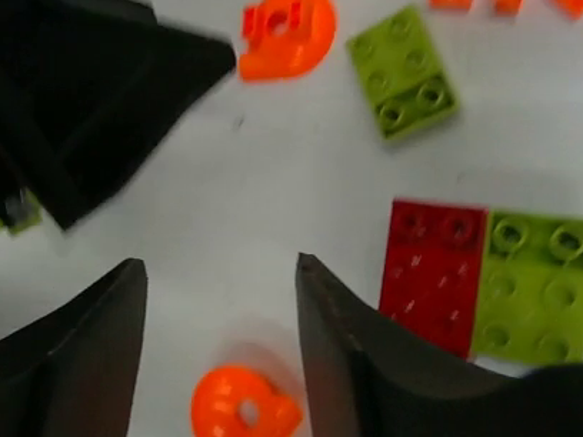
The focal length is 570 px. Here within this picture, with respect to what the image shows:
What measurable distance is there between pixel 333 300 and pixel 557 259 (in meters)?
0.098

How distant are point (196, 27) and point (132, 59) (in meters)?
0.144

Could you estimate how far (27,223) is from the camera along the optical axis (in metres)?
0.159

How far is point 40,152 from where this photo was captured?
0.139 metres

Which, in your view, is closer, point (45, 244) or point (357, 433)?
point (357, 433)

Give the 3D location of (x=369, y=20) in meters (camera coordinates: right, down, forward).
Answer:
(0.034, -0.088, 0.251)

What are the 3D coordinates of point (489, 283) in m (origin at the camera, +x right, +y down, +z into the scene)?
(0.061, 0.020, 0.182)

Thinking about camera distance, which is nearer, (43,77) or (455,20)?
(43,77)

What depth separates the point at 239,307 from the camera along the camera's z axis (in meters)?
0.273

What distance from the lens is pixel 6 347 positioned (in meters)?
0.085

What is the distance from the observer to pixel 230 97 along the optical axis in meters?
0.282

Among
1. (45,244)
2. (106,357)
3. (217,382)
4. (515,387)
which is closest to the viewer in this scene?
(515,387)

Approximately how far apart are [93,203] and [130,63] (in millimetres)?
43

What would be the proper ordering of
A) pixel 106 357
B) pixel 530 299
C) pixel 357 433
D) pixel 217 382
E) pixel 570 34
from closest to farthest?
pixel 357 433 < pixel 106 357 < pixel 530 299 < pixel 570 34 < pixel 217 382

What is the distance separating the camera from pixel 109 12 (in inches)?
5.83

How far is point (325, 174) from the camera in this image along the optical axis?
256mm

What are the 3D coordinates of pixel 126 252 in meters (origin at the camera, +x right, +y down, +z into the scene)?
(-0.092, 0.019, 0.308)

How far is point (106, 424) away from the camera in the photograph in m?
0.106

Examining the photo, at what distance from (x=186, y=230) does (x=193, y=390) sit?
8.0 centimetres

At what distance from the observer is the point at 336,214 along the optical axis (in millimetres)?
253

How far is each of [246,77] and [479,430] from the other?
248 mm

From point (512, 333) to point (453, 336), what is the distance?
0.018 m
